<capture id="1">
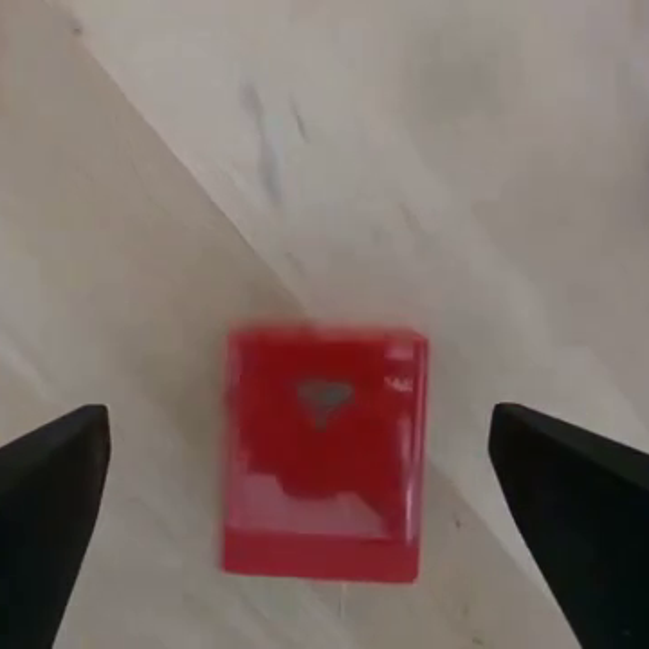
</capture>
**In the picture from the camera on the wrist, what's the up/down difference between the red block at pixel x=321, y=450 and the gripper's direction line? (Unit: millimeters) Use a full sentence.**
On the wrist cam picture, the red block at pixel x=321, y=450 is away from where the fingers aim, vertically, by 16 mm down.

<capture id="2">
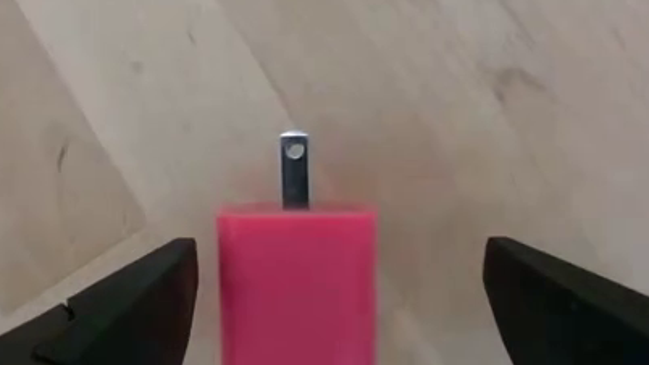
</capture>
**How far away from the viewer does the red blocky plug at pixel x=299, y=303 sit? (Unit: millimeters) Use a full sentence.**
In camera coordinates, the red blocky plug at pixel x=299, y=303 has a depth of 101 mm.

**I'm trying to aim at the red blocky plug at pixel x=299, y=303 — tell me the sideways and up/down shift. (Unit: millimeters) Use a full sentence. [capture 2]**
To center the red blocky plug at pixel x=299, y=303 on the tool axis, the gripper moves 9 mm left and 4 mm down.

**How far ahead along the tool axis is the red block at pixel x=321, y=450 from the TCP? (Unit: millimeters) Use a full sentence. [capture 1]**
Projected onto the approach axis, the distance from the fingertips to the red block at pixel x=321, y=450 comes to 16 mm.

